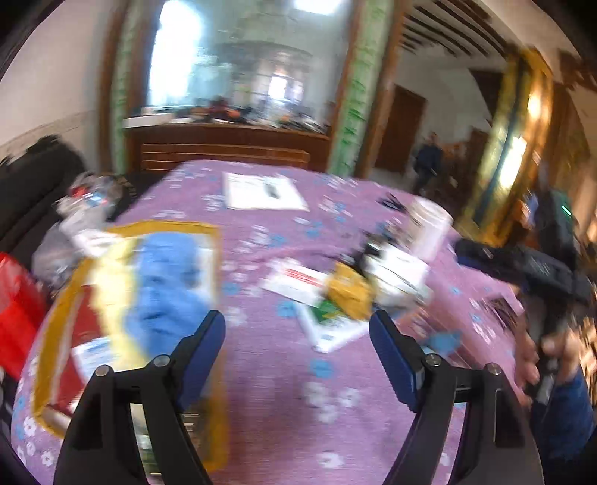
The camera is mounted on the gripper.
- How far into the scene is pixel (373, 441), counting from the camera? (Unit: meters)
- Depth: 0.149 m.
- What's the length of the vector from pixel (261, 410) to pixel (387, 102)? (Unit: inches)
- My estimate is 57.7 in.
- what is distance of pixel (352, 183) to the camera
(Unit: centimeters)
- 72.7 cm from the camera.
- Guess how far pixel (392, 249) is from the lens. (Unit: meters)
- Maybe 0.307 m.
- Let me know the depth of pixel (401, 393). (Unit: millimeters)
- 69 mm or so.
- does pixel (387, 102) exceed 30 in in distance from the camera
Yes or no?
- Yes
